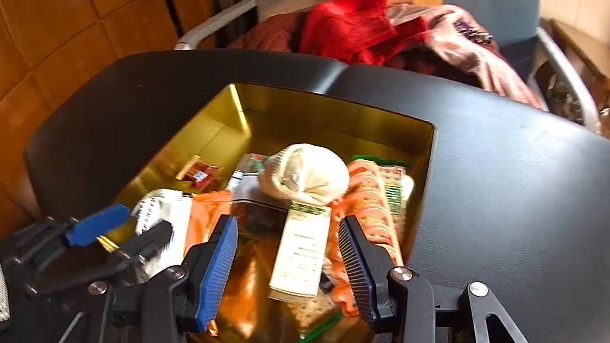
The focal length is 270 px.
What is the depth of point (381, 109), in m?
0.278
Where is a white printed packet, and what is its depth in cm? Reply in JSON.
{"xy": [161, 207], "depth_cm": 19.1}
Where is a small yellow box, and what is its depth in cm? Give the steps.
Location: (303, 250)
Edge pixels: (277, 249), (324, 257)
Size in the image = √((324 - 277)² + (257 - 249)²) = 48 px
Actual size ≈ 3.2 cm
Depth = focal length · actual size / size in the image = 270 · 3.2 / 48 = 18.0 cm
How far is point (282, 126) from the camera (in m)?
0.361
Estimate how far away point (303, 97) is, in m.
0.325
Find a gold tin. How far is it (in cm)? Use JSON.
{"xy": [240, 115], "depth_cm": 39.1}
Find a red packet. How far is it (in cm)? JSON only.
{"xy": [200, 172], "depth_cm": 29.4}
